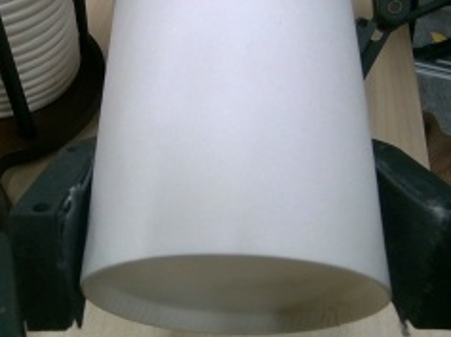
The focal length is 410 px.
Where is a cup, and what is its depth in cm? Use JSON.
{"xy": [235, 117], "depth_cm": 6.3}
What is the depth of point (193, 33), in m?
0.070
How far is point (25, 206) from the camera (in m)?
0.068
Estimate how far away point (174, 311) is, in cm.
8.5
